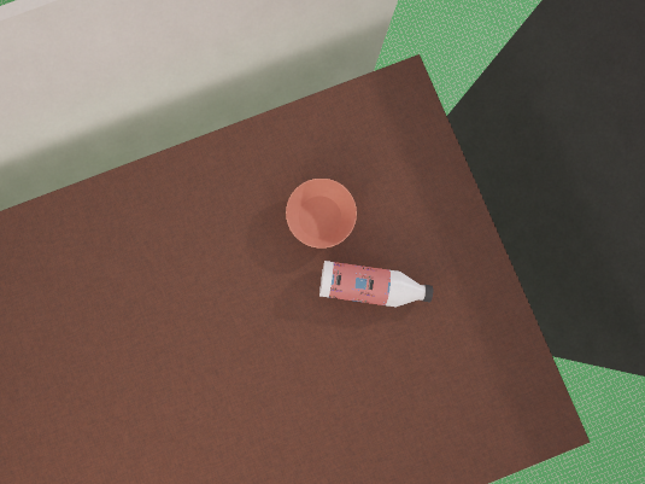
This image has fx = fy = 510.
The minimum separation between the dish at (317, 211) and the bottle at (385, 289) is 0.023 meters.
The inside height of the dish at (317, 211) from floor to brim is 0.047 meters.
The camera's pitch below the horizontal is 83 degrees.
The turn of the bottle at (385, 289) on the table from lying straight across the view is 8 degrees.
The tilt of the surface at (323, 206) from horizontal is 0 degrees.
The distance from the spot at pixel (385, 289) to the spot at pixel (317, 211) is 0.192 meters.
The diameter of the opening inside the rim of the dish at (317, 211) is 0.122 meters.
